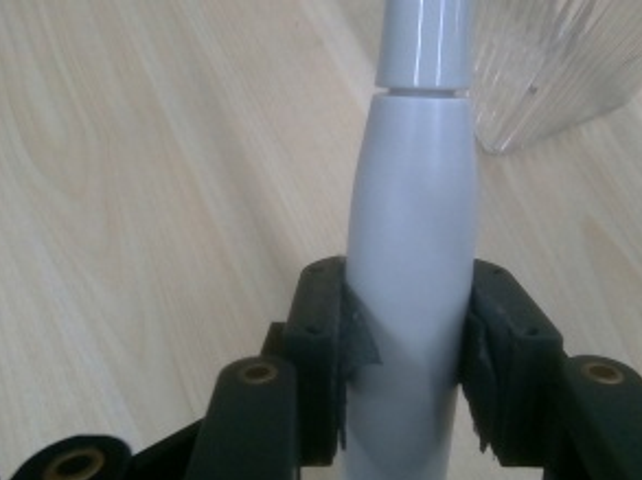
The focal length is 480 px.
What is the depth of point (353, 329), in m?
0.088
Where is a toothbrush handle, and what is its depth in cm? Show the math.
Pixel: (410, 275)
Edges: (347, 260), (471, 265)
Span in the image = √((471 - 347)² + (265 - 260)²) = 124 px
True span ≈ 2.3 cm
Depth = focal length · true span / span in the image = 480 · 2.3 / 124 = 8.9 cm
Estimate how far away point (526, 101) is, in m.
0.170
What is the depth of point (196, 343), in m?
0.190
